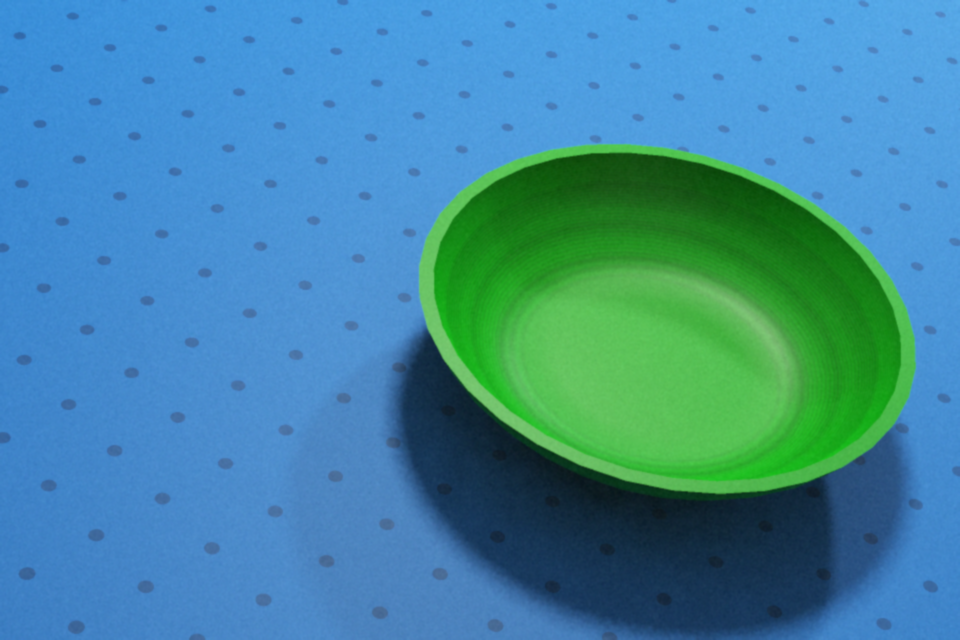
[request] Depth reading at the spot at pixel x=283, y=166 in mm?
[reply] approx. 450 mm
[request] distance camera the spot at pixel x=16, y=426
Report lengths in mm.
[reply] approx. 382 mm
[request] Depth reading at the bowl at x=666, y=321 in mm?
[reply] approx. 424 mm
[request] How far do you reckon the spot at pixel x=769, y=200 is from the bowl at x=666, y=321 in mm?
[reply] approx. 37 mm
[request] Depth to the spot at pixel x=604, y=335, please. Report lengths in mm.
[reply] approx. 418 mm
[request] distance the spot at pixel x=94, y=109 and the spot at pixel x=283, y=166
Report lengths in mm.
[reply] approx. 46 mm
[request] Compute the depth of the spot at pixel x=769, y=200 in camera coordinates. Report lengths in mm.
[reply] approx. 435 mm
